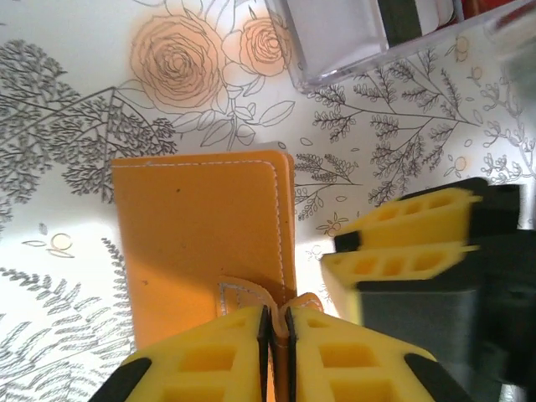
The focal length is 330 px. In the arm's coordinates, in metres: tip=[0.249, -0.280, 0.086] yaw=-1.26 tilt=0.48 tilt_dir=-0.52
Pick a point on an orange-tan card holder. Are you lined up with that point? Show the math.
Orange-tan card holder: at (197, 234)
Going straight down, the gripper lands at: (277, 320)
Error right in the picture: about -0.017 m
Error up in the picture: about 0.021 m
Picture right, in the arm's axes = (cos(yaw), sin(yaw)) = (cos(-1.26), sin(-1.26)) = (0.306, -0.952)
Picture up, in the arm's axes = (-sin(yaw), cos(yaw)) = (0.952, 0.306)
Move = error right * picture right + error up * picture up = -0.017 * (0.306, -0.952) + 0.021 * (0.952, 0.306) = (0.015, 0.023) m
Target = tip + move = (0.249, -0.280) + (0.015, 0.023) = (0.264, -0.257) m
Distance to move = sqrt(0.015^2 + 0.023^2) = 0.027 m
Lined up (within 0.02 m)? 0.027 >= 0.02, so no
